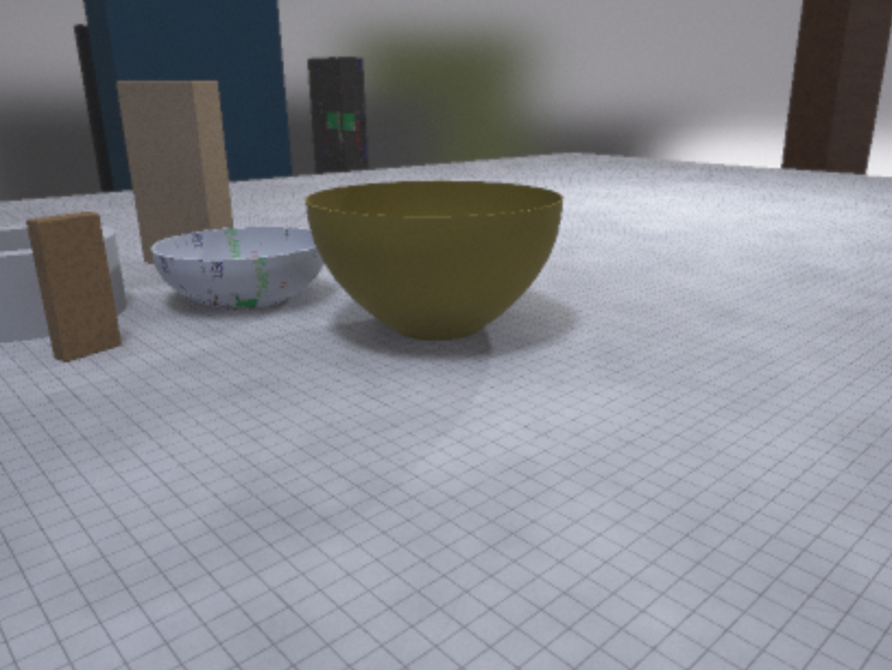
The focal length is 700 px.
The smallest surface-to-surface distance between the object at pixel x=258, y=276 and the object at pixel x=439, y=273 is 2.6 centimetres.
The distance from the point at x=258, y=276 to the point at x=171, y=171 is 16.6 centimetres.
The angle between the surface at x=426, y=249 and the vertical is 11 deg.
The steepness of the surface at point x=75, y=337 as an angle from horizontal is 90 deg.
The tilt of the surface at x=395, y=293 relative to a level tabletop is 58 deg.
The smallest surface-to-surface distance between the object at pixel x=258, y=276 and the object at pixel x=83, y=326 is 4.5 centimetres.
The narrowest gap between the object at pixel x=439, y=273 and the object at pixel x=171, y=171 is 14.0 centimetres.
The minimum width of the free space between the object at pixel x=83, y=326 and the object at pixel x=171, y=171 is 14.7 centimetres.
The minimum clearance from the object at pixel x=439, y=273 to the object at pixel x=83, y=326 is 10.3 centimetres.
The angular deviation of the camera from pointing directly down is 71 deg.
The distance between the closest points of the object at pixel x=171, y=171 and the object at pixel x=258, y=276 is 2.0 centimetres.
